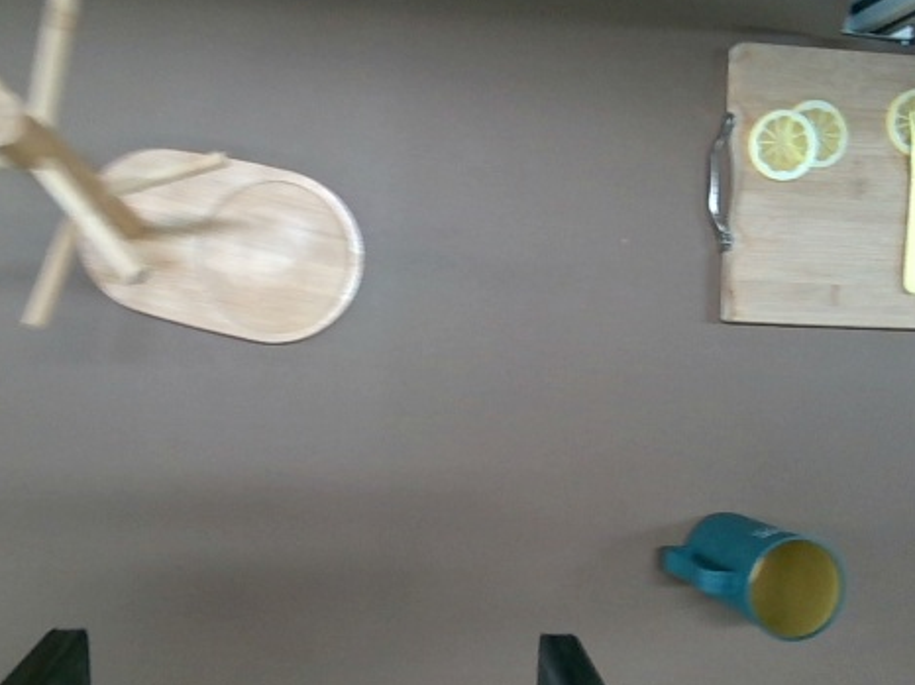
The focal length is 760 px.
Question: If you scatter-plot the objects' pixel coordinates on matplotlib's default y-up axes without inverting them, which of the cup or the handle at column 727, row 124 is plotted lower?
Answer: the handle

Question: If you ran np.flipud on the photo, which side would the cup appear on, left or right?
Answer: right

